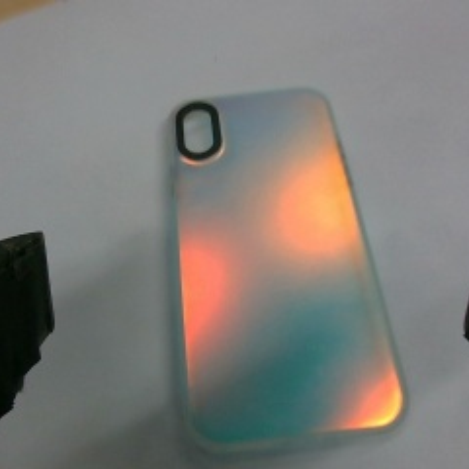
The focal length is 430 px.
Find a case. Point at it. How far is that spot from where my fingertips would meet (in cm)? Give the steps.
Where the fingertips would meet: pixel (255, 263), depth ≈ 11.4 cm
Case: pixel (284, 266), depth ≈ 17.0 cm
Forward = object depth - fingertip depth = 17.0 - 11.4 = 5.6 cm
Right of the fingertips ≈ 1.6 cm
Down from the fingertips ≈ 0.5 cm
Distance = sqrt(forward^2 + right^2 + down^2) = sqrt(5.6^2 + 1.6^2 + 0.5^2) = 5.8 cm
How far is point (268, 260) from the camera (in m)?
0.171
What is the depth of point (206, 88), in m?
0.211
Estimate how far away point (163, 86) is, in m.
0.212
